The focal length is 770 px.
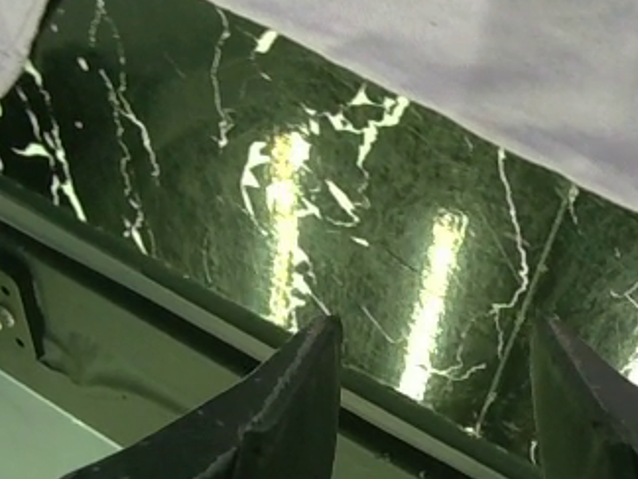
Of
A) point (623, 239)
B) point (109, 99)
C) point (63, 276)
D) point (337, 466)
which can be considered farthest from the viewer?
point (63, 276)

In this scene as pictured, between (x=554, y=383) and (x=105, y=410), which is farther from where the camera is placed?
(x=105, y=410)

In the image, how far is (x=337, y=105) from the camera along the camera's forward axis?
0.233 m

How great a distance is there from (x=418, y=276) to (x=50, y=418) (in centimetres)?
32.2

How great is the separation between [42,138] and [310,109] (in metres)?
0.146

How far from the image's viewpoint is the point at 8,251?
39.9cm

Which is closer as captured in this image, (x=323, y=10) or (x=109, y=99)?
(x=323, y=10)

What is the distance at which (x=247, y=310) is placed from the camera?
1.050 ft

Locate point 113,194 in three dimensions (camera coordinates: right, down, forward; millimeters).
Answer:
(-82, -18, 328)

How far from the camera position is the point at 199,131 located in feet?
0.904

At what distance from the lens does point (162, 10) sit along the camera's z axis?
254mm

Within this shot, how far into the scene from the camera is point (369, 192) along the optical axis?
24.4 centimetres

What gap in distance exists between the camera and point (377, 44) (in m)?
0.208

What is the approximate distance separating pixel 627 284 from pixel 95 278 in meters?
0.255

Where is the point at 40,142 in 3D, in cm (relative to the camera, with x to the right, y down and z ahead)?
(-11.3, -4.0, 33.8)

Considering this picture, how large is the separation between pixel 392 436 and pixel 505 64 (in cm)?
17.6

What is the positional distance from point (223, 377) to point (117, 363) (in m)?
0.075

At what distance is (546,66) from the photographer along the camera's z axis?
0.184m

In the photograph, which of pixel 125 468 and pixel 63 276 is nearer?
pixel 125 468

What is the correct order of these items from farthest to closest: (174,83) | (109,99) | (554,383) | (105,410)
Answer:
(105,410), (109,99), (174,83), (554,383)

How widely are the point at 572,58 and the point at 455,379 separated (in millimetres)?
131

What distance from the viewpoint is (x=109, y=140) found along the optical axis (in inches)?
12.16

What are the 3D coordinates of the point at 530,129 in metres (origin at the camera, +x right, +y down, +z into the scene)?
(0.055, -0.029, 0.196)
